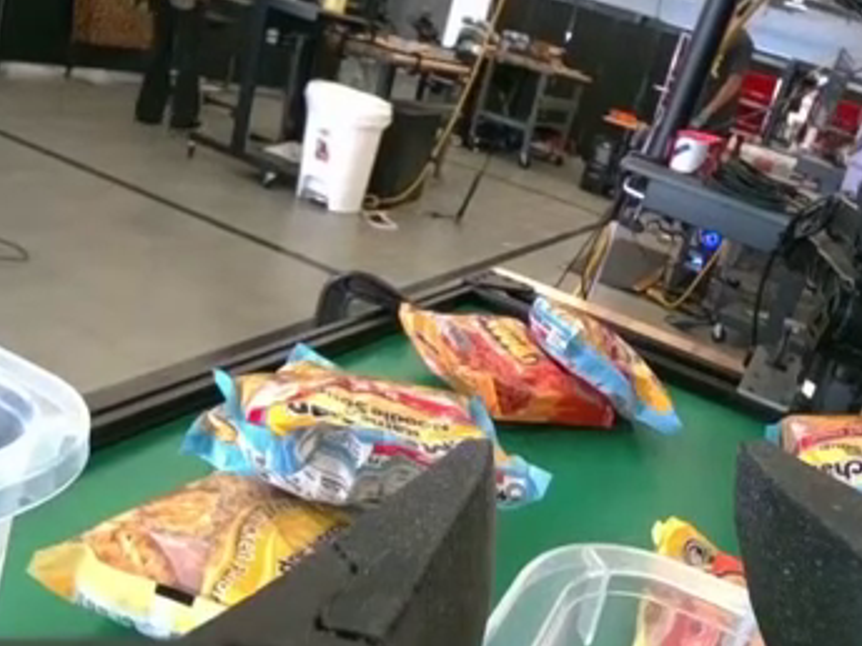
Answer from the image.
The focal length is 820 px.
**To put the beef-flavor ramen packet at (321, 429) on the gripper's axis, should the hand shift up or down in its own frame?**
Down.

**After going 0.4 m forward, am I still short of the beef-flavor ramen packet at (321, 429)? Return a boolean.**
False

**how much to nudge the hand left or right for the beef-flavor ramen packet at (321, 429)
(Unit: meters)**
Left: 0.112 m.

